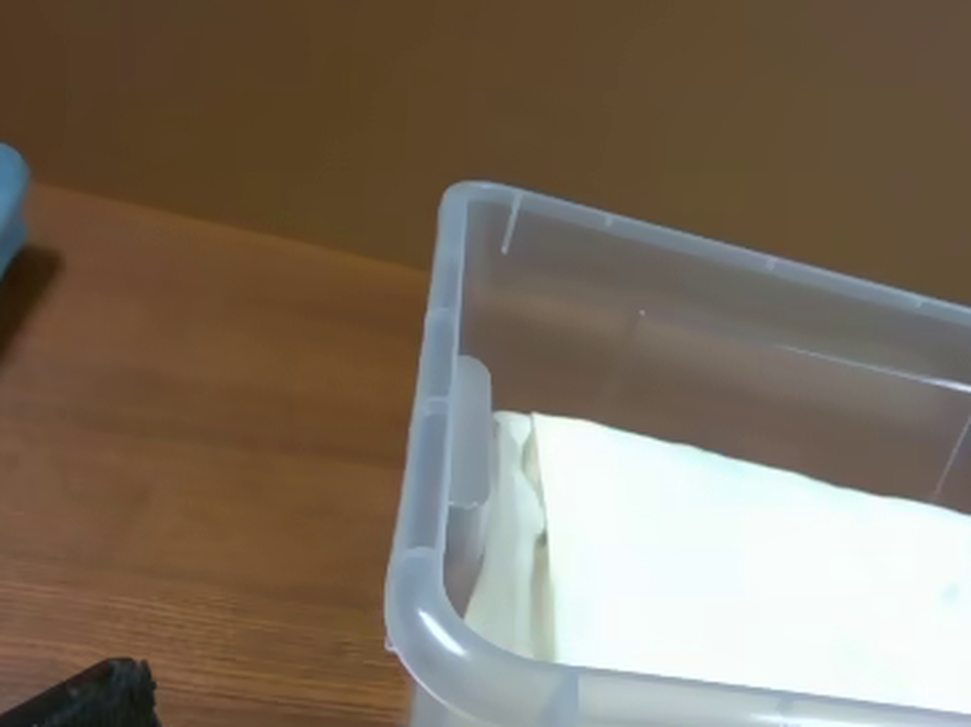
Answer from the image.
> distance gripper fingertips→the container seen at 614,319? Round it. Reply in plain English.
31 centimetres away.
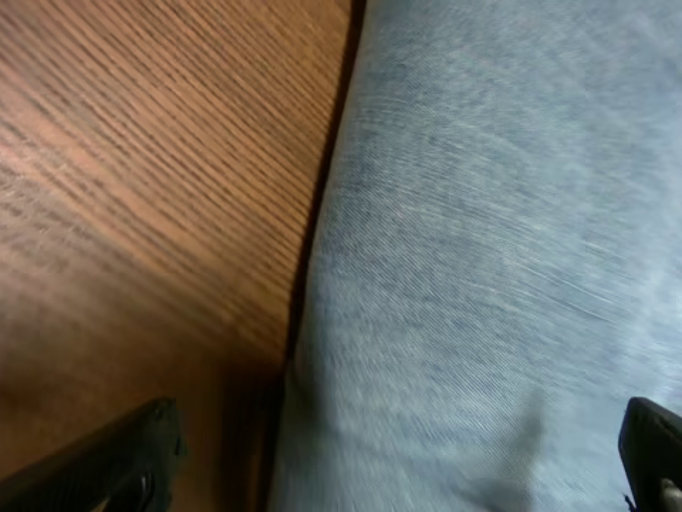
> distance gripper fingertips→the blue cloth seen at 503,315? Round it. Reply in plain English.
4 centimetres away.
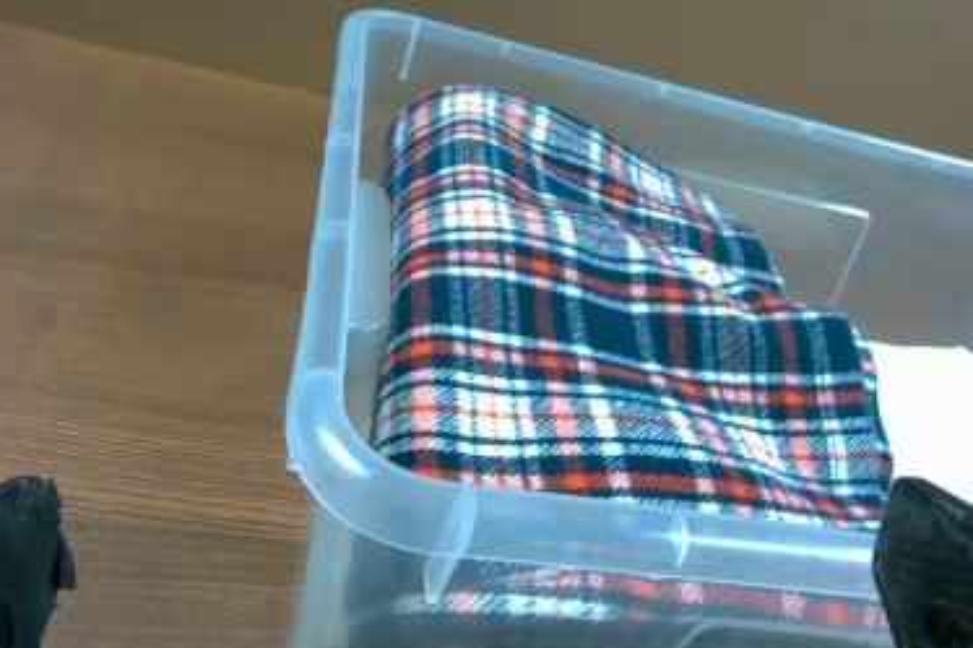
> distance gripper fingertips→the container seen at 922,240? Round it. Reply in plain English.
43 centimetres away.
